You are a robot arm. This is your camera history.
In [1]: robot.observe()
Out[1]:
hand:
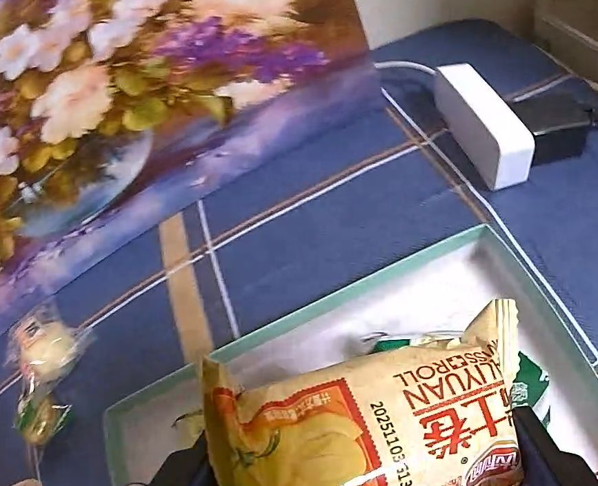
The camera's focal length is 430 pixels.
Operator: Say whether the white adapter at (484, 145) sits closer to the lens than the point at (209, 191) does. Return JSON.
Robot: {"result": true}
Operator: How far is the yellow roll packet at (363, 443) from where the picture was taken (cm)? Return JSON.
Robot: {"result_cm": 8.2}
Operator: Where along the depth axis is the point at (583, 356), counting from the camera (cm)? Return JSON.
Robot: {"result_cm": 18.3}
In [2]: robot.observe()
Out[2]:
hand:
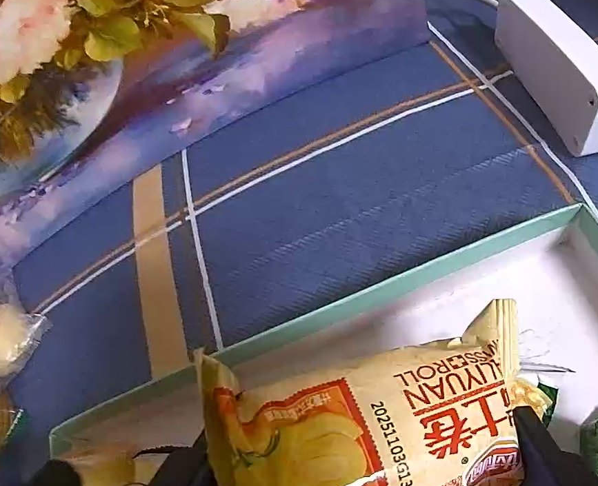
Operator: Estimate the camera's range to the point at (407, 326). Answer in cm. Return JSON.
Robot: {"result_cm": 18.1}
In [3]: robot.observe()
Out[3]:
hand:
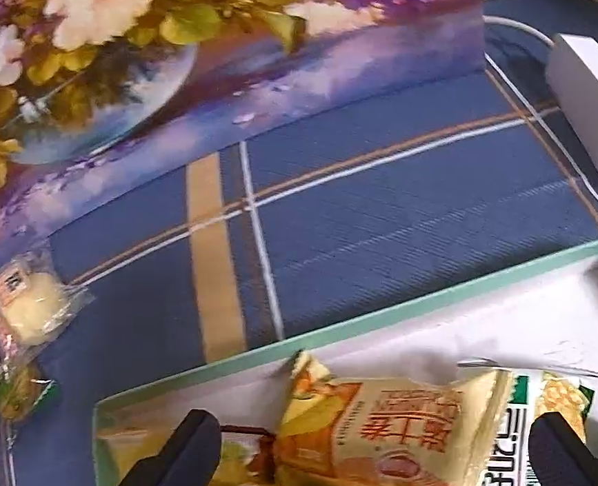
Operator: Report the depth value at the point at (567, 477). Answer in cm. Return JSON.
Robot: {"result_cm": 6.8}
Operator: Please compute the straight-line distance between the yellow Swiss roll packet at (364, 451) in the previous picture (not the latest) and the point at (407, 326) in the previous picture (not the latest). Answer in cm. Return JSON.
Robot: {"result_cm": 10.6}
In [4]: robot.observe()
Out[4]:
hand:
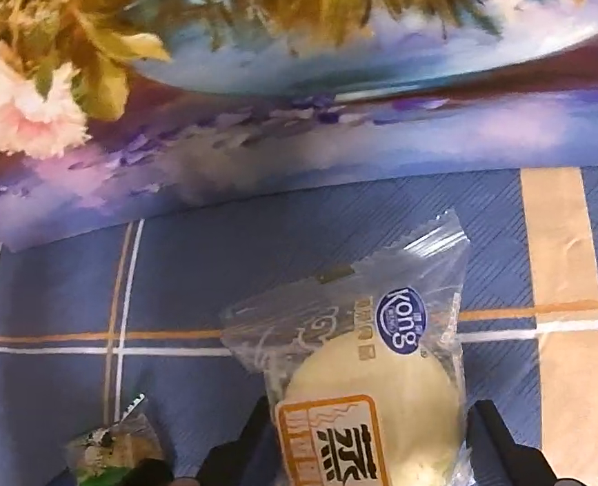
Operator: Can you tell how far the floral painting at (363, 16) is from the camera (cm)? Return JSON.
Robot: {"result_cm": 11.3}
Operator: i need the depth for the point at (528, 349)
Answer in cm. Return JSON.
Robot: {"result_cm": 12.7}
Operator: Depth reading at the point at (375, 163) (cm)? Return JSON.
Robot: {"result_cm": 16.6}
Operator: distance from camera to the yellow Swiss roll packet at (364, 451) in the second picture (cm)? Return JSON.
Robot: {"result_cm": 8.1}
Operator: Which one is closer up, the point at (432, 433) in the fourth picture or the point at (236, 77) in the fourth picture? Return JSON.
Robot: {"result": "point at (432, 433) in the fourth picture"}
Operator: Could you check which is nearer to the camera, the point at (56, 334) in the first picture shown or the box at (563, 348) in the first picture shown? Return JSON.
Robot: {"result": "box at (563, 348) in the first picture shown"}
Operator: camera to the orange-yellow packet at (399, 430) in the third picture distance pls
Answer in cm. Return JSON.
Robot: {"result_cm": 13.2}
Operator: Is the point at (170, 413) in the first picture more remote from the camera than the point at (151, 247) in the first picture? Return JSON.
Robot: {"result": false}
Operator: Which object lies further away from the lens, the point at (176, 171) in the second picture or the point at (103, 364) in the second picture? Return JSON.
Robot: {"result": "point at (176, 171) in the second picture"}
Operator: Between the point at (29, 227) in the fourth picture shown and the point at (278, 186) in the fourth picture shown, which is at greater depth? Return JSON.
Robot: {"result": "point at (29, 227) in the fourth picture shown"}
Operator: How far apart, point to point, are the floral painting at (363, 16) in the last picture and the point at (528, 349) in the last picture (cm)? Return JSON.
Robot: {"result_cm": 12.2}
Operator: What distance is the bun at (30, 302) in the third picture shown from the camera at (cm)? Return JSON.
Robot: {"result_cm": 24.5}
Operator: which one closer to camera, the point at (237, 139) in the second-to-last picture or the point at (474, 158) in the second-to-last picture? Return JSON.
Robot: {"result": "point at (474, 158) in the second-to-last picture"}
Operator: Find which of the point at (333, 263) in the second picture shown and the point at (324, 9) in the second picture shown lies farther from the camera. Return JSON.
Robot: {"result": "point at (324, 9) in the second picture shown"}
